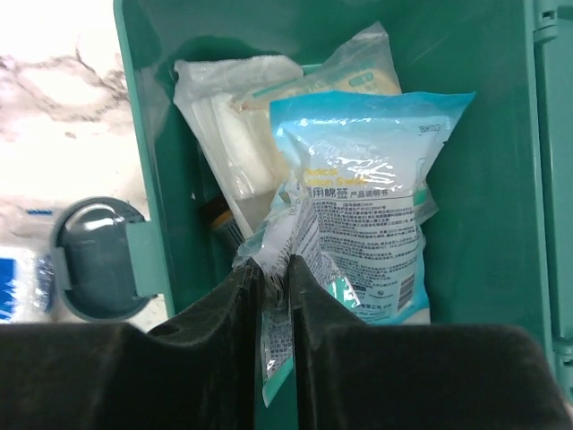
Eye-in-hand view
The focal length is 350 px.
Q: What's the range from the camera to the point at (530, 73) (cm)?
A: I'd estimate 13.7 centimeters.
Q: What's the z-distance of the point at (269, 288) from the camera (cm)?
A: Its depth is about 13.4 centimeters.
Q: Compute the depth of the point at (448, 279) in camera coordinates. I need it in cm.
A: Looks like 21.5 centimeters.
